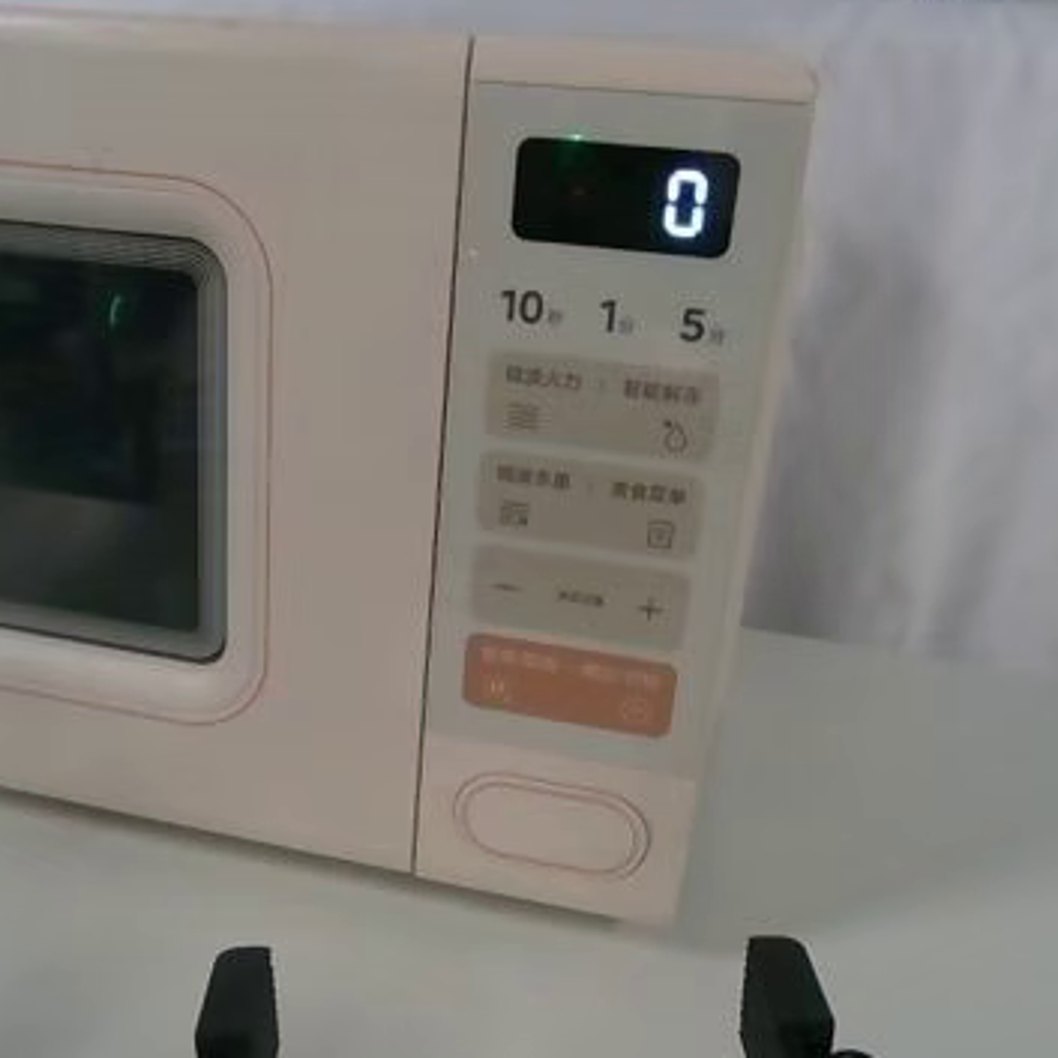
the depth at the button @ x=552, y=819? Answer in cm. 34.5 centimeters
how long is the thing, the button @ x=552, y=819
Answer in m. 0.058 meters
